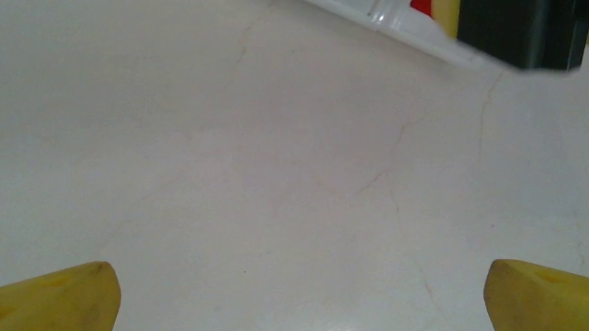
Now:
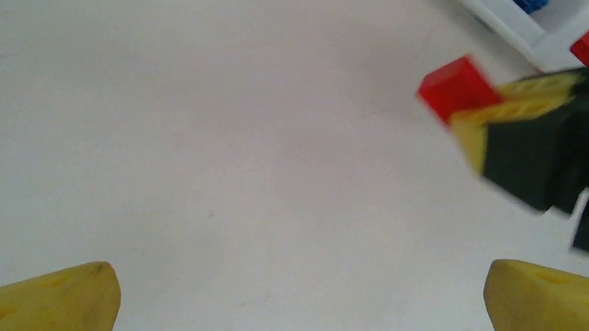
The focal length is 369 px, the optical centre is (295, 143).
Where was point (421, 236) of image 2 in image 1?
[295, 285]
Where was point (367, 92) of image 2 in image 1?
[177, 140]
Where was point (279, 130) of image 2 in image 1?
[59, 243]
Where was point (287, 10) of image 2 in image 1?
[24, 74]
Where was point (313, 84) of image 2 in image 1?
[95, 161]
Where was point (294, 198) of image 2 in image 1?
hidden
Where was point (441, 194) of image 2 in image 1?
[309, 225]
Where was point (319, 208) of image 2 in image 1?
[149, 317]
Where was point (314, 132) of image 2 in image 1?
[114, 223]
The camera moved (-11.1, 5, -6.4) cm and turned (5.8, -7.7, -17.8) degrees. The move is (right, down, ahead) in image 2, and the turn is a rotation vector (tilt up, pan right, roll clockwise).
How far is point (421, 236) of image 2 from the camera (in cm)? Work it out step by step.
Match in image 1: (295, 285)
Lens distortion: small
Without the rotation = (295, 285) rotated by (-5.8, 7.7, 17.8) degrees = (294, 330)
Shift in x = 294 - 421 = -127 px
Pixels from centre = 294 - 295 = -1 px
Depth = (focal length * move right - pixels from centre * move ahead) / shift = (369 * (-11.1) - (-1) * (-6.4)) / (-127) = (-4095.9 - 6.4) / (-127) = -4102.3 / (-127) = 32.3 cm
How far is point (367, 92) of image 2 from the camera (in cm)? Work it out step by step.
Match in image 1: (177, 140)
Lens distortion: small
Without the rotation = (177, 140) rotated by (-5.8, 7.7, 17.8) degrees = (230, 149)
Shift in x = 230 - 367 = -137 px
Pixels from centre = 230 - 295 = -65 px
Depth = (focal length * move right - pixels from centre * move ahead) / shift = (369 * (-11.1) - (-65) * (-6.4)) / (-137) = (-4095.9 - 416) / (-137) = -4511.9 / (-137) = 32.9 cm
